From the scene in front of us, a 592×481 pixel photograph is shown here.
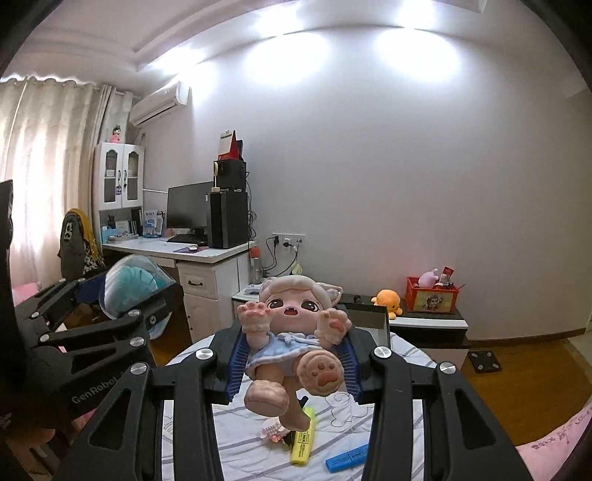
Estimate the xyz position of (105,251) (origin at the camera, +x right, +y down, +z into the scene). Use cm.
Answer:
(-180.6, -2.0, 168.2)

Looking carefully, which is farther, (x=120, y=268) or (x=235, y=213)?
(x=235, y=213)

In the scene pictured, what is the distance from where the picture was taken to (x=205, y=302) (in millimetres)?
1283

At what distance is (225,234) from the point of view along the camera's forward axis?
4.543 feet

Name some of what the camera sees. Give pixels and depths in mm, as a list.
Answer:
- monitor [186, 207]: 1652 mm
- white desk [192, 255]: 1237 mm
- plain white wall [407, 185]: 1280 mm
- air conditioner [159, 103]: 1603 mm
- white cabinet [119, 178]: 1734 mm
- black computer tower [228, 218]: 1385 mm

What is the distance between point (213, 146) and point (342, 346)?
194.4 cm

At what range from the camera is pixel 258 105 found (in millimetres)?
1483

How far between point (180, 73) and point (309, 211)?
6.937ft

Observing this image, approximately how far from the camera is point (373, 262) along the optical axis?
144.6 cm

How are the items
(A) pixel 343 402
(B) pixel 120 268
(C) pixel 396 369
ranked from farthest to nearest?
(A) pixel 343 402 → (B) pixel 120 268 → (C) pixel 396 369

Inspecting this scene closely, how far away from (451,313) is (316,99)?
5.548 ft

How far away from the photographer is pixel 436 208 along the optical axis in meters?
1.244

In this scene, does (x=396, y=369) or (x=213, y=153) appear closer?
(x=396, y=369)

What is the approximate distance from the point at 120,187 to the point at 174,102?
993 millimetres

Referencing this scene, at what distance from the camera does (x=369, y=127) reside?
128.1cm

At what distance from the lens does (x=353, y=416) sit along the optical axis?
0.275 metres

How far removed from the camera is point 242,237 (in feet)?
5.083

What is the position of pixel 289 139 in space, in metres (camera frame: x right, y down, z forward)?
(-0.011, -0.802, 1.465)
